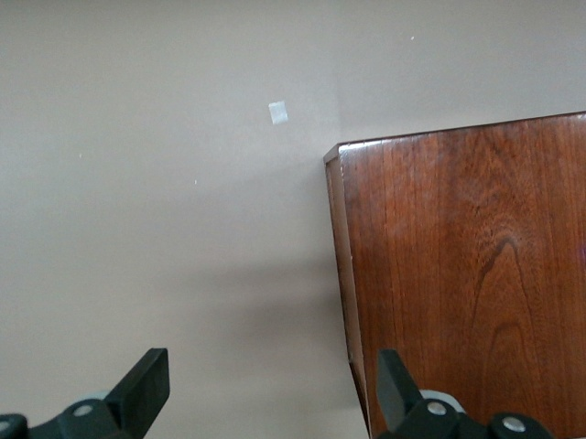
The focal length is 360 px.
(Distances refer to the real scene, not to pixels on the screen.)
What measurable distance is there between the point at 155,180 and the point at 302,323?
0.327 metres

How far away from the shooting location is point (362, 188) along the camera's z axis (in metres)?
0.346

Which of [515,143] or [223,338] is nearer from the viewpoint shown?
[515,143]

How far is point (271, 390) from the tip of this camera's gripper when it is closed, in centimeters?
48.2

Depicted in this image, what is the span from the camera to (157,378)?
141mm

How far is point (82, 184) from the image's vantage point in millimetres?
553

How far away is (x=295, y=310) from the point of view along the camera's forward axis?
577 mm

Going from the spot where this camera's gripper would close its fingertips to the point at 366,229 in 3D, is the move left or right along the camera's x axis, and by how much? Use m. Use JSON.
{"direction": "right", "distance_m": 0.080}

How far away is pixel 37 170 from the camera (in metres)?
0.551

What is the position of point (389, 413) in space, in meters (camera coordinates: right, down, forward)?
(0.034, 0.070, 0.129)

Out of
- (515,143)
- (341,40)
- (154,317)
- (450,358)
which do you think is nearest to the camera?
(515,143)

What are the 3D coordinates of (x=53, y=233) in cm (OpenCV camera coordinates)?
(-38.7, 1.6, 56.2)

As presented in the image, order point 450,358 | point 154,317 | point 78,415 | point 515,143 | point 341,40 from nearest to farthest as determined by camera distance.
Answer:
point 78,415, point 515,143, point 450,358, point 341,40, point 154,317

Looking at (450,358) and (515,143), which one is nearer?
(515,143)

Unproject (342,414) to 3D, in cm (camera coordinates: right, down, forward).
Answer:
(8.0, 32.5, 59.8)

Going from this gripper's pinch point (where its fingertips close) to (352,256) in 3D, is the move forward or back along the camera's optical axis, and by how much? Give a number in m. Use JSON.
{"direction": "forward", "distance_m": 0.190}

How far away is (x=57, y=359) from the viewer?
0.587 meters

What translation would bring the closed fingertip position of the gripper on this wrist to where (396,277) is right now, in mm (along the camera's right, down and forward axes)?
(112, -8, 192)

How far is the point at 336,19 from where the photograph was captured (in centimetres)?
52.5

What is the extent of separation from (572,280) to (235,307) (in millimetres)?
445

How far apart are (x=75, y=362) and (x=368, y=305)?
0.519 meters

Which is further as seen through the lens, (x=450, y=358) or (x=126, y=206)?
(x=126, y=206)

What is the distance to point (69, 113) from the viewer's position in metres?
0.541

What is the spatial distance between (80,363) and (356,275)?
0.514m

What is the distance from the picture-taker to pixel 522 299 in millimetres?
361

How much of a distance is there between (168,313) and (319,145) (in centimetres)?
36.2

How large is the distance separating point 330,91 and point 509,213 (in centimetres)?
31.2
